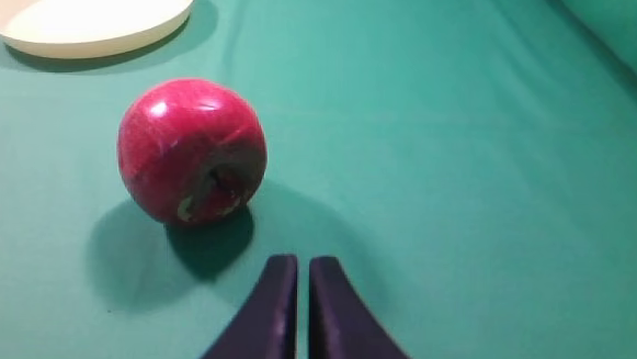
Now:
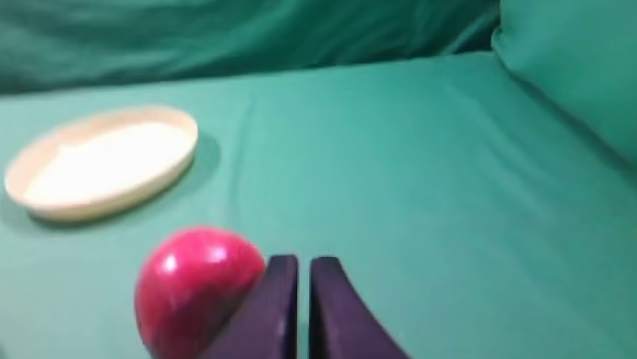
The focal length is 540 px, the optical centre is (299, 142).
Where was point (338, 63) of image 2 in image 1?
out of view
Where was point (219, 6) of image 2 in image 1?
out of view
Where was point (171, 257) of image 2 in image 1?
[162, 102]
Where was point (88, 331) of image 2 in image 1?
[66, 170]
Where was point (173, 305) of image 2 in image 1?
[161, 148]
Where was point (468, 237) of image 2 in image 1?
[464, 132]
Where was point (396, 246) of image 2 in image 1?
[390, 132]
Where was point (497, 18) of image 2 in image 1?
out of view
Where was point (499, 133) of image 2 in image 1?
[511, 38]
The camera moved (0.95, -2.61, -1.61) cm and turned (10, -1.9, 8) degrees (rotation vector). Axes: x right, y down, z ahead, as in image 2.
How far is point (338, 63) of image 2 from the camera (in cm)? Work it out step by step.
Match in image 1: out of view, so can't triangulate
Depth ≈ 75.6 cm
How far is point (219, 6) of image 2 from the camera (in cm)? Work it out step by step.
Match in image 1: out of view, so can't triangulate
Depth ≈ 73.1 cm
